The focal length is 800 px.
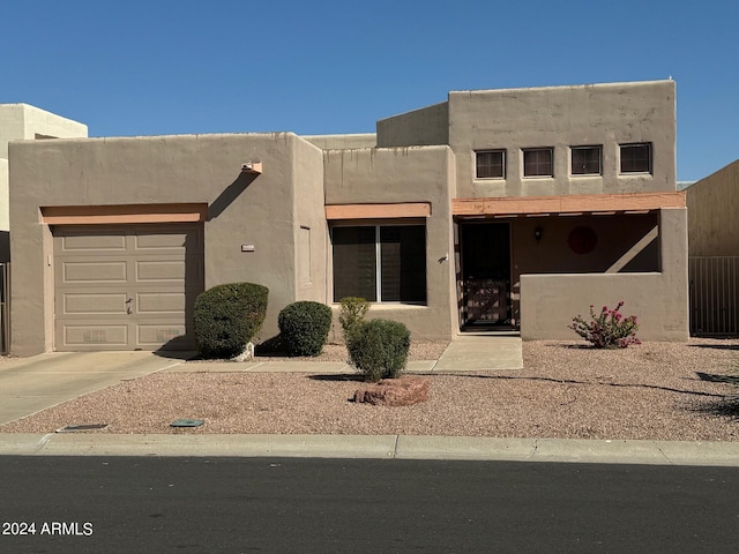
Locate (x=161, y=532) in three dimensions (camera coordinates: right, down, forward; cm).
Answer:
(-150, 184, 576)

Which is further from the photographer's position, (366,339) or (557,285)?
(557,285)

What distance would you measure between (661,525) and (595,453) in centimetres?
227

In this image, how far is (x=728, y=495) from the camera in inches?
259

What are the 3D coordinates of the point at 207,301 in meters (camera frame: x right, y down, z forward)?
(-2.95, 0.45, 14.52)

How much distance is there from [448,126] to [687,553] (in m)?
14.6

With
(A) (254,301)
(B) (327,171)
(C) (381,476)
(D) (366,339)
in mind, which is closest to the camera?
(C) (381,476)

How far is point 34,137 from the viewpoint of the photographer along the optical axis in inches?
1094

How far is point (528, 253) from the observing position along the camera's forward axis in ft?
62.5

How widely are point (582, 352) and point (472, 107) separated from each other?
6.90m

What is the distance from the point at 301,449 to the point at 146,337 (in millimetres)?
8366

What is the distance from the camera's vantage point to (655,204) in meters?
16.9

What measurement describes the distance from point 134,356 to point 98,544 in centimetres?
1017

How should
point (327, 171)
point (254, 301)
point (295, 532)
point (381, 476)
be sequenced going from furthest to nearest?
1. point (327, 171)
2. point (254, 301)
3. point (381, 476)
4. point (295, 532)

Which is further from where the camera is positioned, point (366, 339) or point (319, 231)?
point (319, 231)

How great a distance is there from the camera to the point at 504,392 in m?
10.9

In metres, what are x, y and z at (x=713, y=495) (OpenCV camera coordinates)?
(2.83, 1.80, 6.59)

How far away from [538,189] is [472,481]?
12446 mm

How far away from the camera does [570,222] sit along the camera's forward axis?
18859mm

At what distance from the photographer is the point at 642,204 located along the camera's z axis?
16953 mm

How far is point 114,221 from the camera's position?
15.9 m

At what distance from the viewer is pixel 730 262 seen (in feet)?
63.9

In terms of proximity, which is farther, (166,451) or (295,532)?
(166,451)
